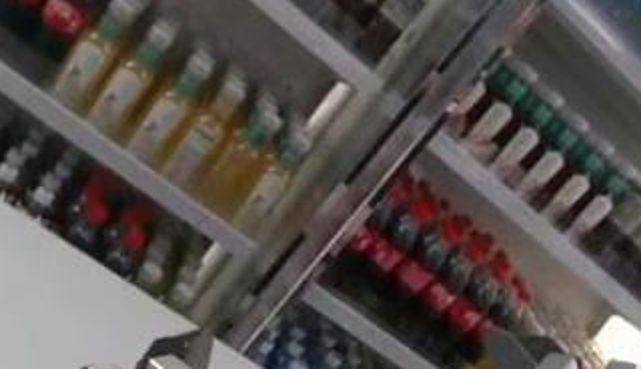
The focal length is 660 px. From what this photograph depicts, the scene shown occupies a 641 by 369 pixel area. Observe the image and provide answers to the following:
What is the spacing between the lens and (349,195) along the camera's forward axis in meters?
1.042

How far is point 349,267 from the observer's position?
1233 mm

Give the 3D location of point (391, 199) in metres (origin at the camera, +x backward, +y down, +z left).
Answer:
(-1.211, 0.027, -0.129)

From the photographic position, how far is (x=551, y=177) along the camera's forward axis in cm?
128.5

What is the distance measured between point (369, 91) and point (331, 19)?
5.53 inches

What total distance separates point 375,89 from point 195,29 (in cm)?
38.1

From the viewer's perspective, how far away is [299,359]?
1.282 m

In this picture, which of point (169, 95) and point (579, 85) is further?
point (579, 85)

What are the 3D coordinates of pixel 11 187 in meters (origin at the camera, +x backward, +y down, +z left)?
(-1.074, 0.005, 0.508)

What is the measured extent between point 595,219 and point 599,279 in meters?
0.121

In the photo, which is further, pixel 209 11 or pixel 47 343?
pixel 209 11

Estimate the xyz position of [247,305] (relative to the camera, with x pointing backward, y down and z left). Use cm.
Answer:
(-109.2, 20.0, 12.1)

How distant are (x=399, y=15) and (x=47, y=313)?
844 millimetres

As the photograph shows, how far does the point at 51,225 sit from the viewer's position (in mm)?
1090

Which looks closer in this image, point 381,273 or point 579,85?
point 381,273

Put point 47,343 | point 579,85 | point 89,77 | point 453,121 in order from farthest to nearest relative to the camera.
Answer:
point 579,85 → point 453,121 → point 89,77 → point 47,343

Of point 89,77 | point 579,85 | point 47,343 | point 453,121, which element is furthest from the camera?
point 579,85

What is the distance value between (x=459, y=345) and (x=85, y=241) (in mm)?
741

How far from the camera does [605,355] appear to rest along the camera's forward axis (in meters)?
1.719

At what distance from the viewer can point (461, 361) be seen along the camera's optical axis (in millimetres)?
1339

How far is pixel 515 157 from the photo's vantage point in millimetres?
1244

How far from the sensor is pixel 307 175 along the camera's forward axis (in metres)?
1.147

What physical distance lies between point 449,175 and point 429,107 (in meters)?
0.559
